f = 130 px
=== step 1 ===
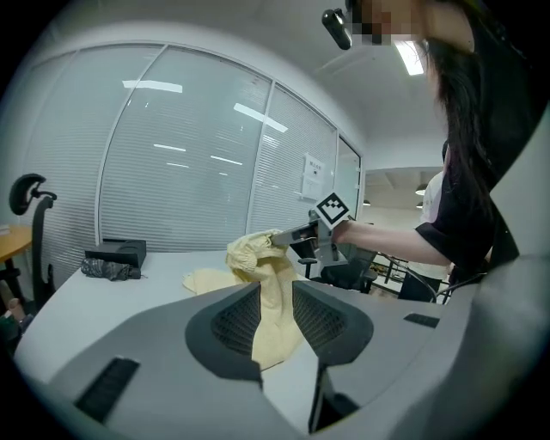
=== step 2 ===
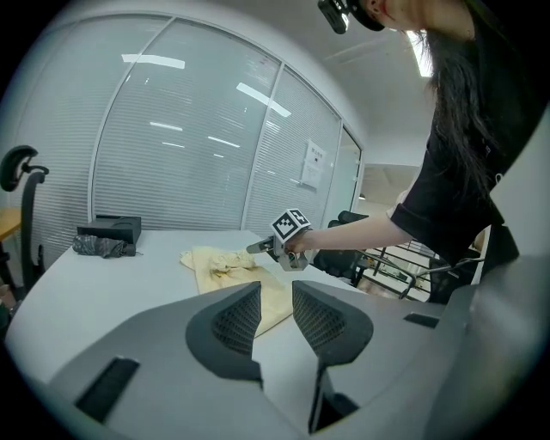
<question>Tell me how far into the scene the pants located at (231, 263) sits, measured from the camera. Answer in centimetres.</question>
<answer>Looks like 40.4 cm.</answer>
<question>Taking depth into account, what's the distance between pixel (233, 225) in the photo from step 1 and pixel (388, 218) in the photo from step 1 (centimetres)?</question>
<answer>About 477.9 cm.</answer>
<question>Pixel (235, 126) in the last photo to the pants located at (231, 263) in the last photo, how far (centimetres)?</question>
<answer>Roughly 89.1 cm.</answer>
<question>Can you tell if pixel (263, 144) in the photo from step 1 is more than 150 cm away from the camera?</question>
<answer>no</answer>
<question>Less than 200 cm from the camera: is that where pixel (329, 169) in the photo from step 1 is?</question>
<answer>yes</answer>
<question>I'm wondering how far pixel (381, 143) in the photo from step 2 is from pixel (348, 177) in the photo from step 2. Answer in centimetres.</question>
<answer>113.9 cm</answer>
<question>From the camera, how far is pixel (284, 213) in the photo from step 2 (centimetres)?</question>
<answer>It's about 33.8 cm away.</answer>
